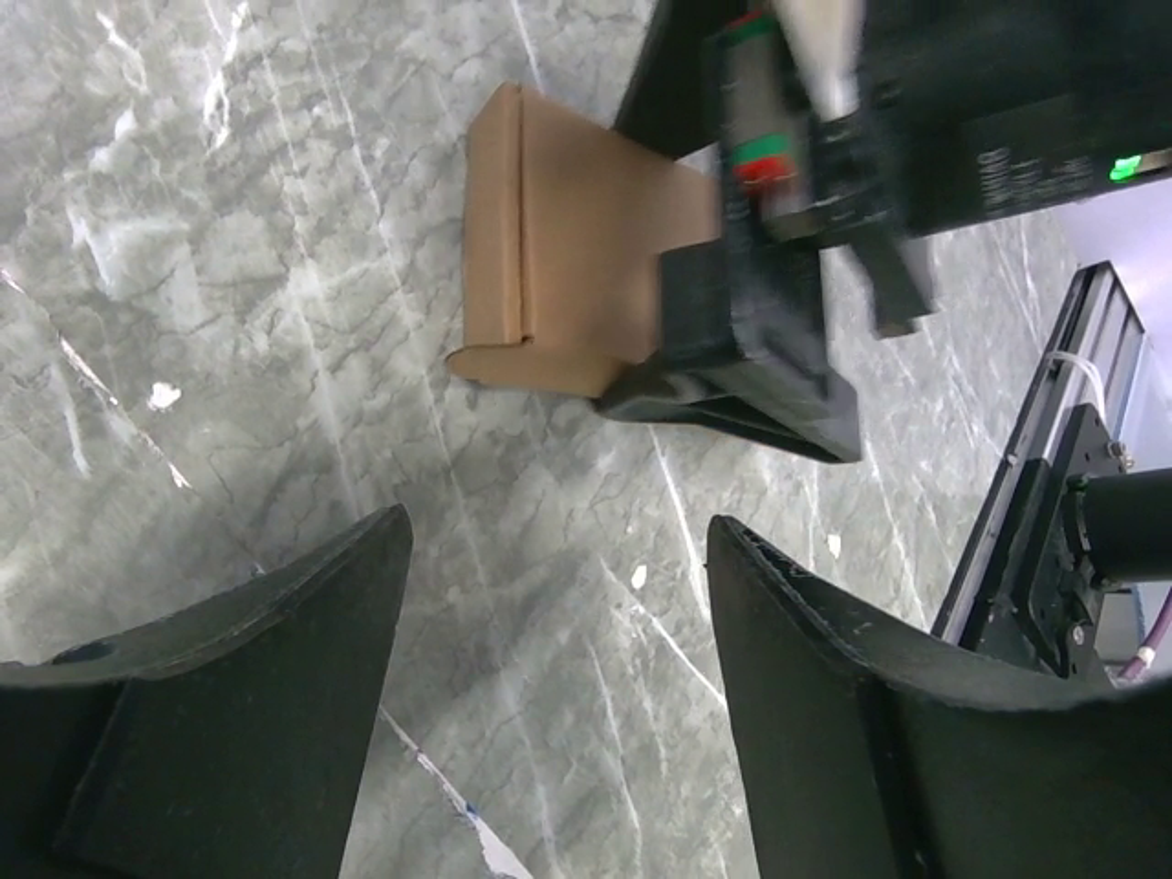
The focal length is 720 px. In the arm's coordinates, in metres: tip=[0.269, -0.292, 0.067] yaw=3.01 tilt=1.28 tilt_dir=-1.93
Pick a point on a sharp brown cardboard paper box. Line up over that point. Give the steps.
Sharp brown cardboard paper box: pixel (575, 209)
Spot straight below the gripper: (443, 561)
Gap right in the picture ≈ 0.019 m
Gap up in the picture ≈ 0.100 m
Picture right, in the arm's axes = (cos(yaw), sin(yaw)) = (cos(3.01), sin(3.01)) = (-0.991, 0.131)
Picture up, in the arm's axes = (-sin(yaw), cos(yaw)) = (-0.131, -0.991)
Move = gap right × picture right + gap up × picture up = 0.019 × (-0.991, 0.131) + 0.100 × (-0.131, -0.991) = (-0.032, -0.097) m
Goal = tip + move = (0.269, -0.292) + (-0.032, -0.097) = (0.237, -0.389) m
Length of the move = √((-0.032)² + (-0.097)²) = 0.102 m
Lined up before the move (within 0.02 m)? 0.102 ≥ 0.02, so no
